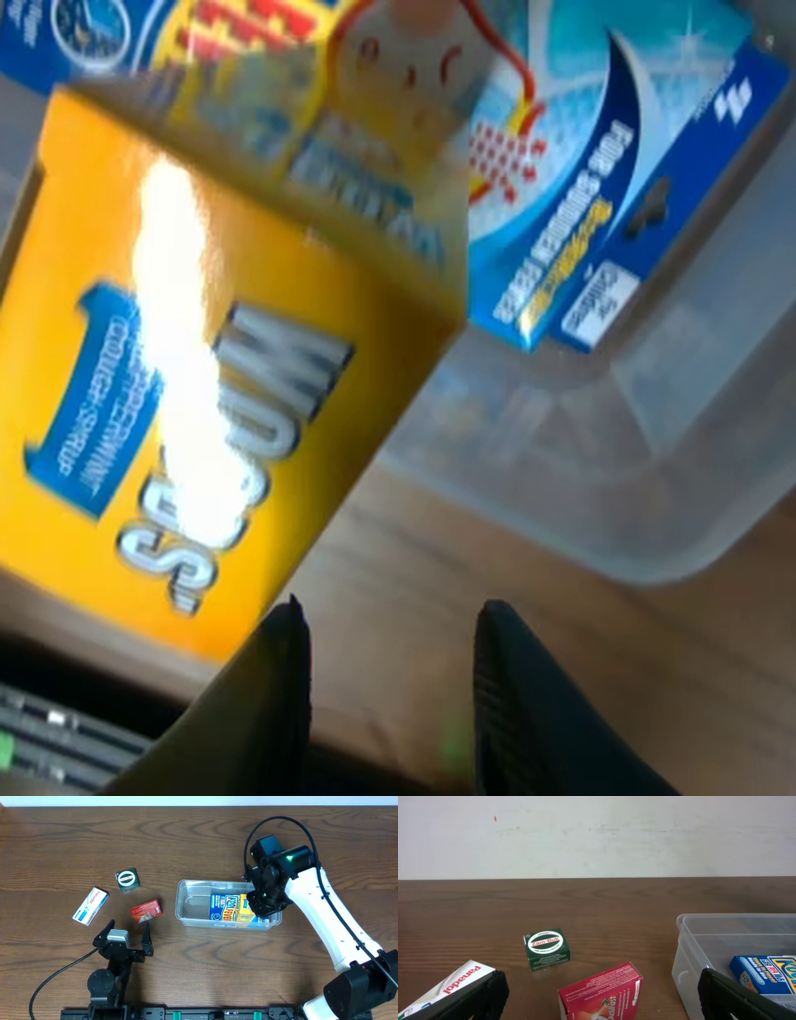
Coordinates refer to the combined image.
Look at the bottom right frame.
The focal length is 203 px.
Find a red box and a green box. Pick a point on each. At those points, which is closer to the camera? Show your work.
Red box: at (600, 992), depth ≈ 19.9 cm
Green box: at (546, 949), depth ≈ 31.3 cm
Comparison: 19.9 < 31.3
Answer: red box
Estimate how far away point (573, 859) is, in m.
0.58
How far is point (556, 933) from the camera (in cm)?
34.3
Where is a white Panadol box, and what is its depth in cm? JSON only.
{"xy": [451, 982], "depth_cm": 25.6}
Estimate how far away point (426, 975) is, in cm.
29.3
